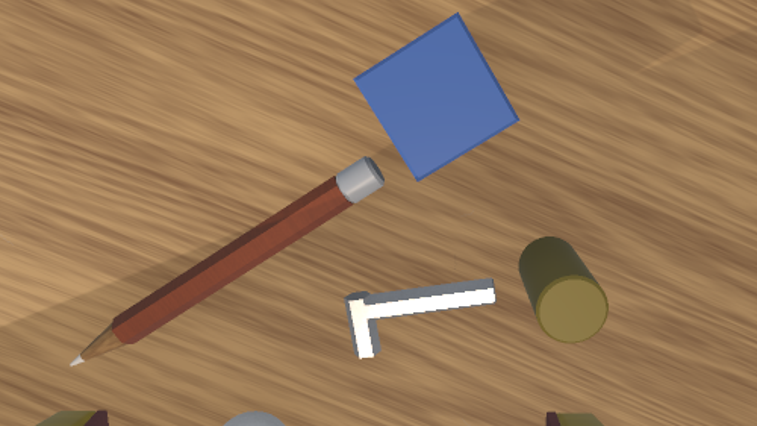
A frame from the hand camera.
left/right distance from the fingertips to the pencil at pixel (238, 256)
It's 0.037 metres to the left.
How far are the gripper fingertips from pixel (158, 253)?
Around 0.106 metres to pixel (158, 253).
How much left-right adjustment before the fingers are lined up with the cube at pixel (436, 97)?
Probably 0.022 metres to the right.
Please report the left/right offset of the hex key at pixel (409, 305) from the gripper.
About 0.014 metres to the right, I think.
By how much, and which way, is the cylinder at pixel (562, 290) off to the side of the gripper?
Probably 0.054 metres to the right.
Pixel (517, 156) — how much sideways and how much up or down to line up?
That's 0.047 metres to the right and 0.038 metres up.
